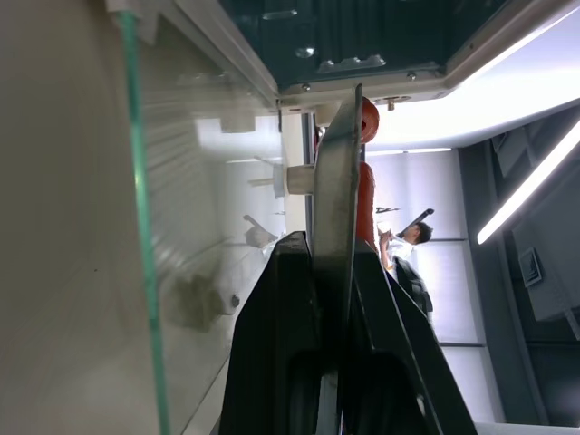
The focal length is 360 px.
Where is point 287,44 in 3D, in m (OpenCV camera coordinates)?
(-0.002, -0.156, 0.318)

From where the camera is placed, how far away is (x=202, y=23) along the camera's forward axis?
0.164 metres

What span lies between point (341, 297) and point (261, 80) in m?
0.270

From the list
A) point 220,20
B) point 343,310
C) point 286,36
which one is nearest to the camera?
point 343,310

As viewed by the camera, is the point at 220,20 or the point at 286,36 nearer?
the point at 220,20

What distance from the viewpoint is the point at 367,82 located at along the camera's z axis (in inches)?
12.81

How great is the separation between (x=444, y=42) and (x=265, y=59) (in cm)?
15.5

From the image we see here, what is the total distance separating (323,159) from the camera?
73mm

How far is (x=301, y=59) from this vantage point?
1.058 feet

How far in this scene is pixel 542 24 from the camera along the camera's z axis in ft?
0.650

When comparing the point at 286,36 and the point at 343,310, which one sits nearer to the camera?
the point at 343,310

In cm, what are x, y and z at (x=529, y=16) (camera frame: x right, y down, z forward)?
(13.7, -11.5, 20.1)

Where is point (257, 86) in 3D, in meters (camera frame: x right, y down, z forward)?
(-0.027, -0.113, 0.304)

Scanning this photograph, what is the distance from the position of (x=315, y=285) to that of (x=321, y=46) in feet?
0.980

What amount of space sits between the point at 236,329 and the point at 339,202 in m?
0.029

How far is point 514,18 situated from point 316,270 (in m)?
0.234

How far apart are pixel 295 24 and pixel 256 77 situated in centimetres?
6.8

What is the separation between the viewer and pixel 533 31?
0.675 ft

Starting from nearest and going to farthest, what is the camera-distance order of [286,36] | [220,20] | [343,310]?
[343,310]
[220,20]
[286,36]

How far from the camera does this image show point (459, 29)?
283 millimetres

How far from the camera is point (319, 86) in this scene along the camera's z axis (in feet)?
1.091

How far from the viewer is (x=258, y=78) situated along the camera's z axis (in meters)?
0.292
